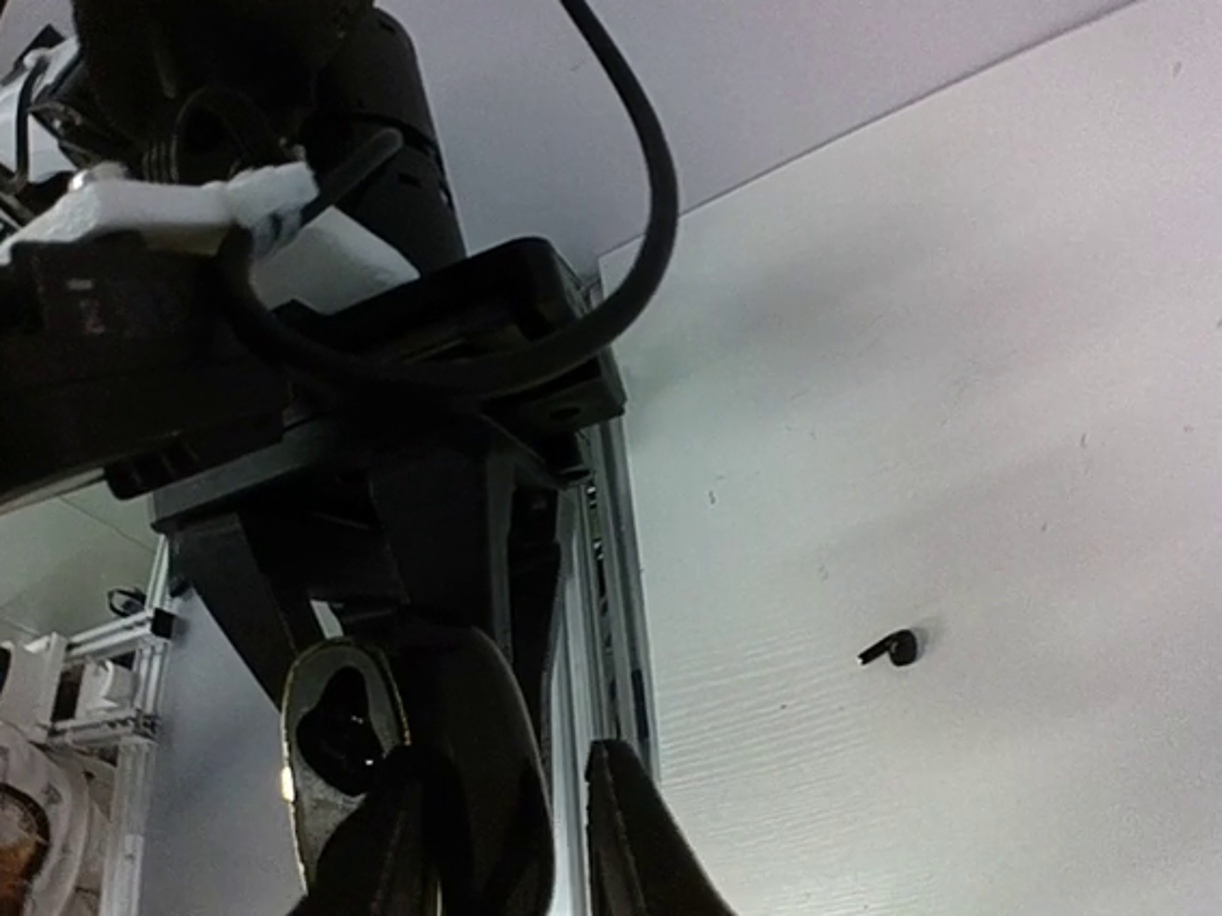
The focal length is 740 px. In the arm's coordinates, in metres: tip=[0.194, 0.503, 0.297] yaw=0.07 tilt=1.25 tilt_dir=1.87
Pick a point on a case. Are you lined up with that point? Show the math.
Case: pixel (335, 740)
Where the gripper would land if lowered vertically: (512, 778)
Gap right in the picture ~ -0.028 m
Gap up in the picture ~ 0.007 m
Picture right, in the arm's axes = (cos(yaw), sin(yaw)) = (cos(0.07), sin(0.07)) = (0.998, 0.070)
Picture up, in the arm's axes = (-sin(yaw), cos(yaw)) = (-0.070, 0.998)
Move = gap right * picture right + gap up * picture up = -0.028 * (0.998, 0.070) + 0.007 * (-0.070, 0.998) = (-0.028, 0.005) m
New position = tip + move = (0.194, 0.503) + (-0.028, 0.005) = (0.166, 0.508) m
Length of the move = sqrt((-0.028)**2 + 0.005**2) = 0.028 m
Lined up (within 0.02 m)? 0.028 >= 0.02, so no
